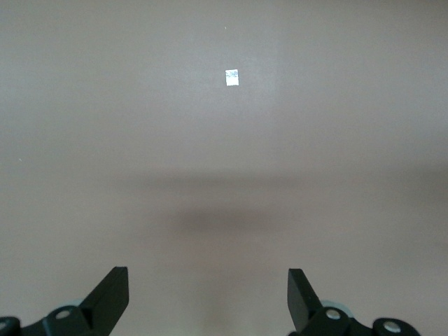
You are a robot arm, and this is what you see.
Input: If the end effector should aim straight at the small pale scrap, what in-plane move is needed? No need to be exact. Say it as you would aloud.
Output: Right: two centimetres, then up: twenty-one centimetres.
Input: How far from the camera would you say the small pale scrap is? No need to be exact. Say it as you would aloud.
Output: Fifty-four centimetres.
